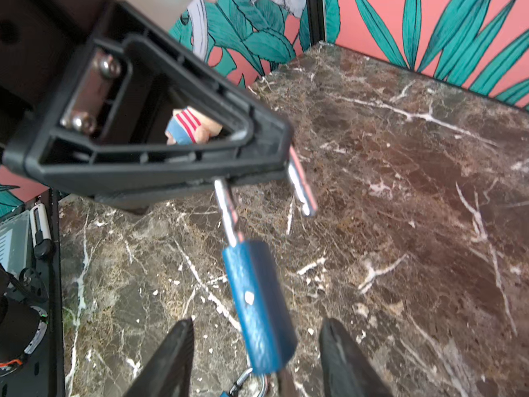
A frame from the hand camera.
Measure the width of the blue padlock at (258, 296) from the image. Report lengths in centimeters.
The estimated width of the blue padlock at (258, 296) is 1.5cm.
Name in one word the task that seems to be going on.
Locking
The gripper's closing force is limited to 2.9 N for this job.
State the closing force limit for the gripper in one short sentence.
The gripper's closing force is limited to 2.9 N.
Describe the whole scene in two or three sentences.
A blue padlock with an open metal shackle hangs from a black frame-like part, above a brown marble-patterned surface with pale veins. Two dark gripper fingertips reach in from the bottom edge, near a metal ring. Pink material with green leaves shows along the top, and some dark equipment sits at the left.
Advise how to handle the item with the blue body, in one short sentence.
Hold the body steady and line up the free end of the shackle before pressing it closed.
